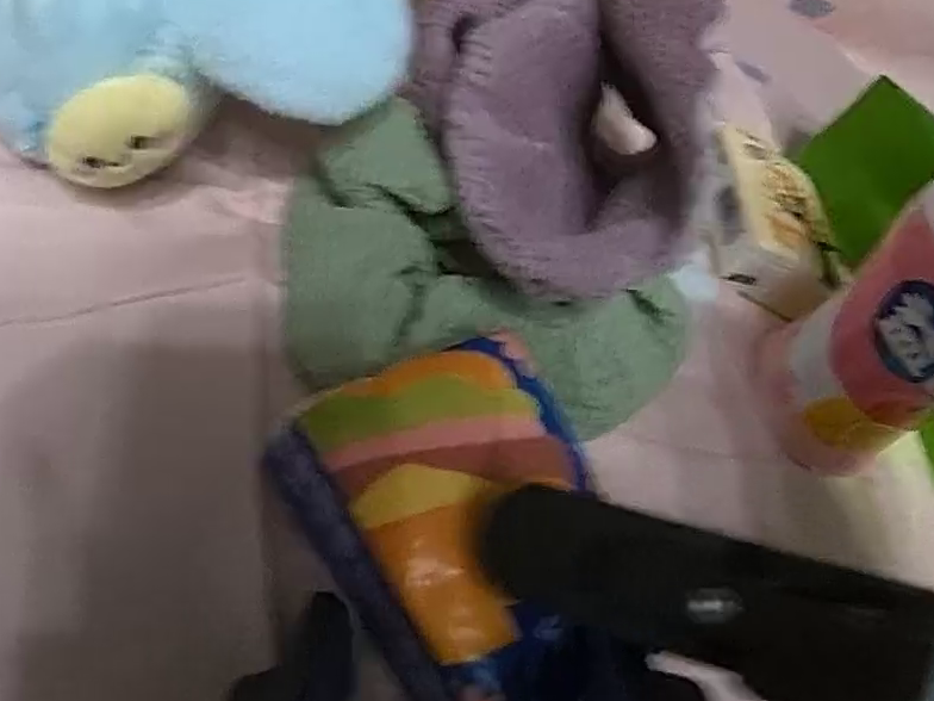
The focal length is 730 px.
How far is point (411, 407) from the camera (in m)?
0.124
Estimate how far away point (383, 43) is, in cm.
11.9
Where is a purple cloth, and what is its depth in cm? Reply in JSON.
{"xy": [518, 45], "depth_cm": 13.3}
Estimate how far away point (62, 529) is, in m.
0.109
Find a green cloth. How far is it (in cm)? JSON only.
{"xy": [386, 277], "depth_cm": 14.2}
